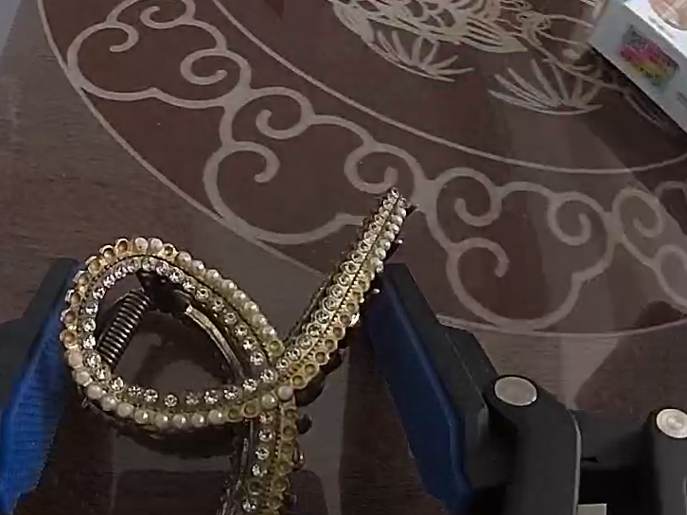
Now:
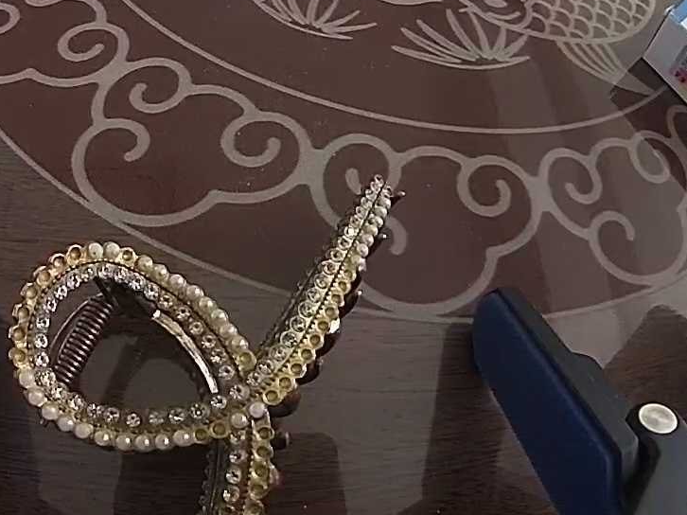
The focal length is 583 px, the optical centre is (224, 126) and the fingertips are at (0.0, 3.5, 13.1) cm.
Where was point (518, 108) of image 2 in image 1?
[594, 151]
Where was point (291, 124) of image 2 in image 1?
[406, 156]
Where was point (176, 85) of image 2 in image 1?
[299, 114]
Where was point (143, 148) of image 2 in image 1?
[273, 171]
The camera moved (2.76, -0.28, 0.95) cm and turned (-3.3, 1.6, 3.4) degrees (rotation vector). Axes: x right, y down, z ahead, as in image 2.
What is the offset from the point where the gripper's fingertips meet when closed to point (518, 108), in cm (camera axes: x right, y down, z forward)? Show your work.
Same point in image 1: (594, 151)
Lens distortion: too large to triangulate
Depth: about 14.2 cm
Right of the camera: about 7.9 cm
Down from the camera: about -0.5 cm
Offset = (right, down, depth) - fingertips = (7.9, -0.5, 14.2) - (0.0, 3.5, 13.1) = (7.9, -4.0, 1.1) cm
Is that point where the fingertips would close? no
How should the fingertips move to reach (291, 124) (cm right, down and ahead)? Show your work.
Same point in image 1: (406, 156)
Lens distortion: small
With the camera's turn undone = (406, 156) rotated by (3.3, -1.6, -3.4) degrees = (389, 112)
Parallax in x = 389 - 291 = 98 px
Pixels from centre = 389 - 224 = 165 px
Depth = (focal length * move right - pixels from centre * move ahead) / parallax = (583 * 2.76 - 165 * 0.95) / 98 = (1609.08 - 156.75) / 98 = 1452.33 / 98 = 14.8 cm
Right of the camera = (x - centre x) * depth / focal length = (291 - 224) * 14.8 / 583 = 1.7 cm
Down from the camera = (y - centre y) * depth / focal length = (124 - 126) * 14.8 / 583 = -0.1 cm
Offset = (right, down, depth) - fingertips = (1.7, -0.1, 14.8) - (0.0, 3.5, 13.1) = (1.7, -3.6, 1.7) cm
Is that point where the fingertips would close? no
